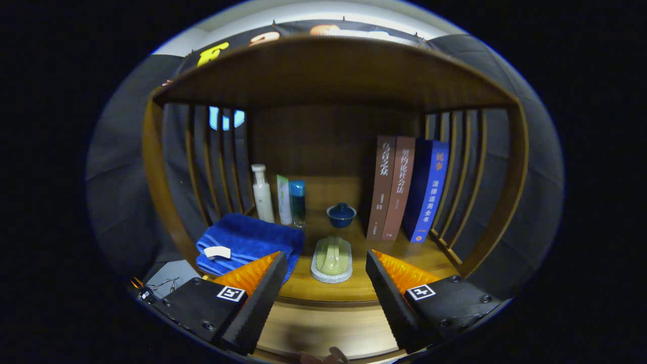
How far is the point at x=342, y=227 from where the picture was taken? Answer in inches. around 16.2 in
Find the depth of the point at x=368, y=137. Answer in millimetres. around 430 mm
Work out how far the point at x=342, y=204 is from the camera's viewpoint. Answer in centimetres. around 41.6 cm
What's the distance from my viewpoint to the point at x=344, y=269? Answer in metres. around 0.243 m
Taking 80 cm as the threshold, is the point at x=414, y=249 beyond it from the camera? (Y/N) N
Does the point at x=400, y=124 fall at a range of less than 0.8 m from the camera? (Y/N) Y
